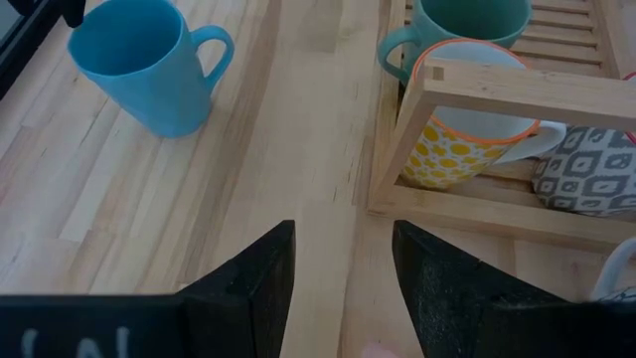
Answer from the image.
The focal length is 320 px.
Measure the surface at [119, 61] to the surface at [236, 280], straight line.

30.2 cm

What is the distance between the camera and the surface at [528, 279]?

26.5 cm

Given the surface at [236, 280] and the surface at [115, 197], return the one closer to the camera.

The surface at [236, 280]

Figure out the depth difference between the surface at [175, 113] and the closer surface at [436, 145]

7.6 cm

Guess how far the surface at [119, 61] is from the lens.

28.5 cm

Estimate depth: the surface at [186, 114].

29.9 cm

